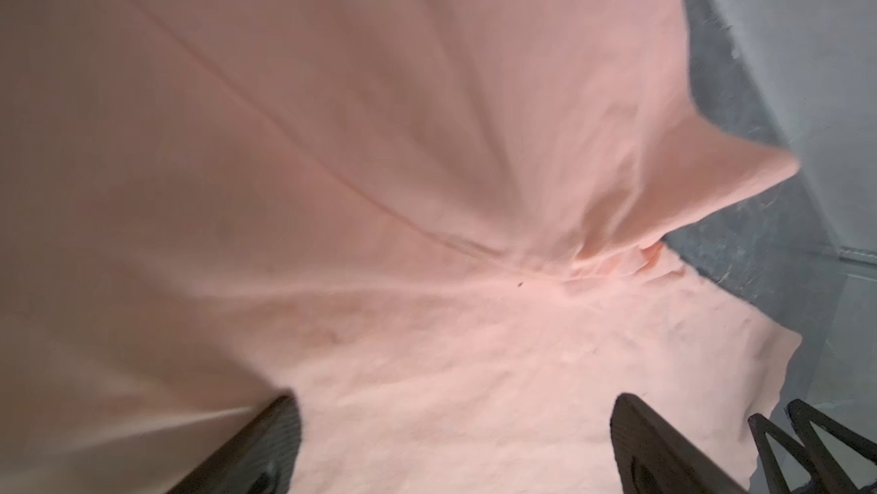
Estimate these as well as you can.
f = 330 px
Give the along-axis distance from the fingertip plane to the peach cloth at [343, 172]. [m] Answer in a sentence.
The axial distance from the jaws to the peach cloth is 0.030 m.

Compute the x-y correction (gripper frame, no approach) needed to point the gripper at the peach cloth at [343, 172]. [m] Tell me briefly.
Shift 0.031 m left and 0.060 m up.

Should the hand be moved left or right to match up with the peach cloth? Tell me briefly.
The peach cloth lies to the gripper's left.

